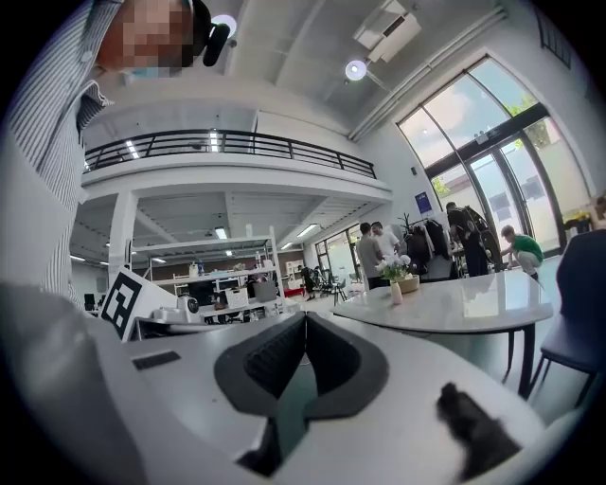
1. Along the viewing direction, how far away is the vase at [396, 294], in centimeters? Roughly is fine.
approx. 72 centimeters
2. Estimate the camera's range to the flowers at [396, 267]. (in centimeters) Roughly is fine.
approx. 74 centimeters
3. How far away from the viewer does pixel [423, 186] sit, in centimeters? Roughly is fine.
approx. 271 centimeters
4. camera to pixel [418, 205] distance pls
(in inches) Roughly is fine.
approx. 113 inches
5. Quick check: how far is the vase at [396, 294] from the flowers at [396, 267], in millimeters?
approx. 157 millimeters
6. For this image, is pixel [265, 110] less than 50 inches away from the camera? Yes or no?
no
